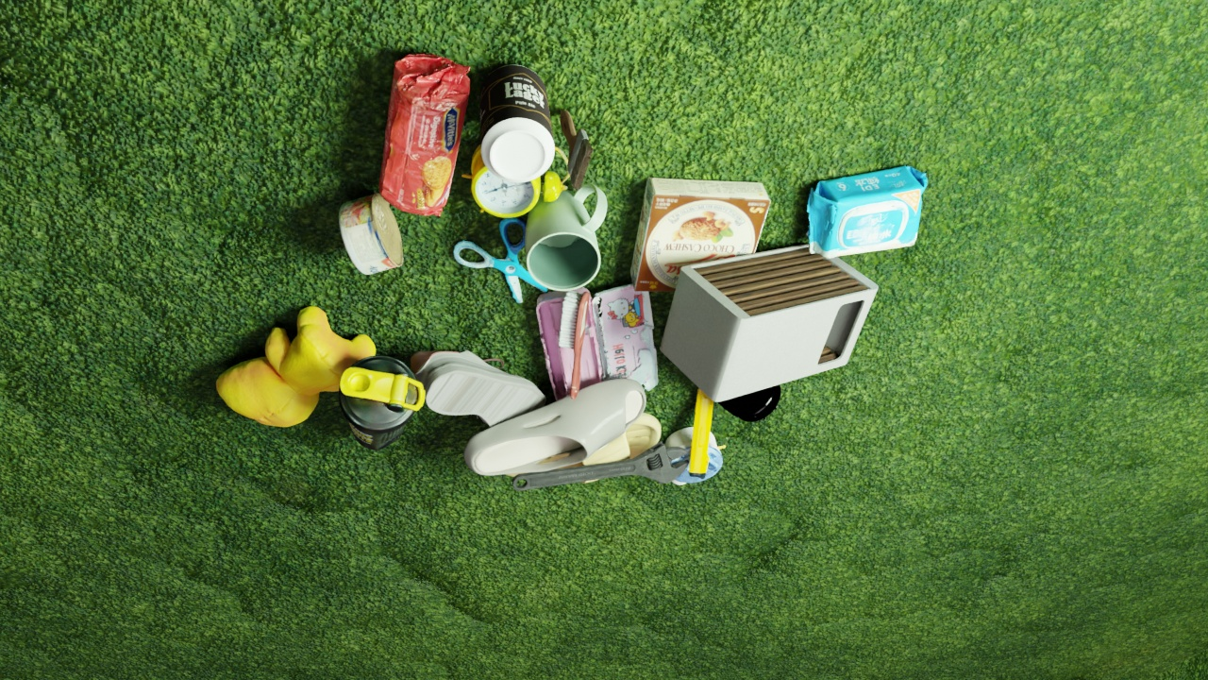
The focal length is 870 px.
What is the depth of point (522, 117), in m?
0.840
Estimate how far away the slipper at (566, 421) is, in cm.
119.2
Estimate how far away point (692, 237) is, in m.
1.040
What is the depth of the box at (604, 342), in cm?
117.6
